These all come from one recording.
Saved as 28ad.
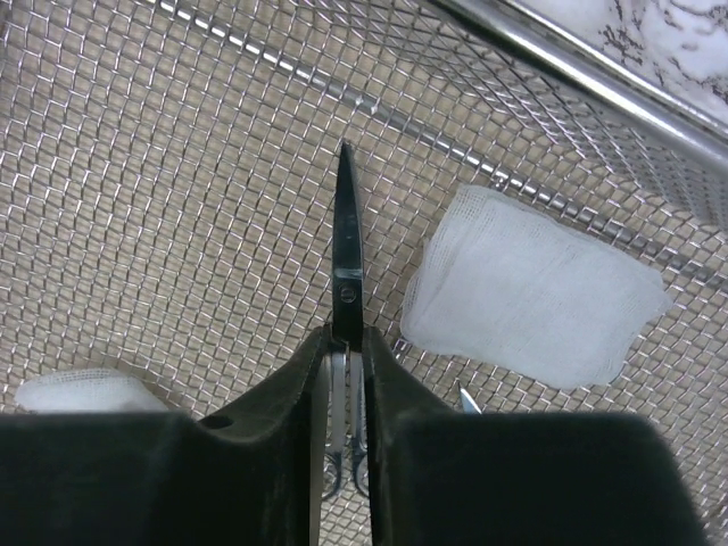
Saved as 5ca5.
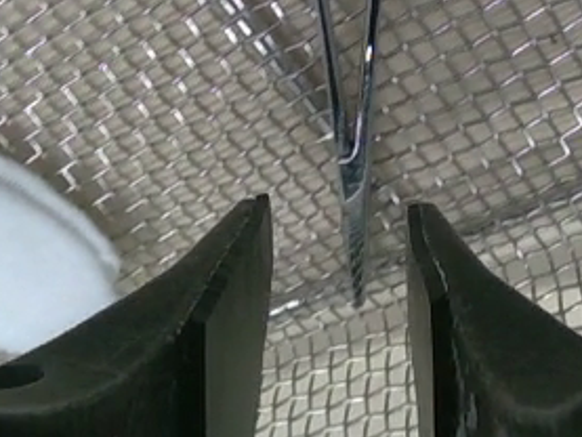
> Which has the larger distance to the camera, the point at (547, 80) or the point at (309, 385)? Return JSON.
{"answer": "point at (309, 385)"}
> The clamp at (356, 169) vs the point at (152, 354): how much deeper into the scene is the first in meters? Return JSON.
{"answer_m": 0.080}
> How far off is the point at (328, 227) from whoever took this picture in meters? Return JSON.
{"answer_m": 0.178}
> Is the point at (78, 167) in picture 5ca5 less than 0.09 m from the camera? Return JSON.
{"answer": false}
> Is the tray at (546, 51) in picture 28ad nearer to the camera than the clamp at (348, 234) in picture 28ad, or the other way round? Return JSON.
{"answer": "tray"}
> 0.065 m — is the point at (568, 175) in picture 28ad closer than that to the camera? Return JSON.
{"answer": false}
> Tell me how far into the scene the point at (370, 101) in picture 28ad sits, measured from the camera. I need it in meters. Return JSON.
{"answer_m": 0.129}
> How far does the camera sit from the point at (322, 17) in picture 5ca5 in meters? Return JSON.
{"answer_m": 0.142}
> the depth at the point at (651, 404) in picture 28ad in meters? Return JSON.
{"answer_m": 0.163}
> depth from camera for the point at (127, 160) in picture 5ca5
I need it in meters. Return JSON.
{"answer_m": 0.173}
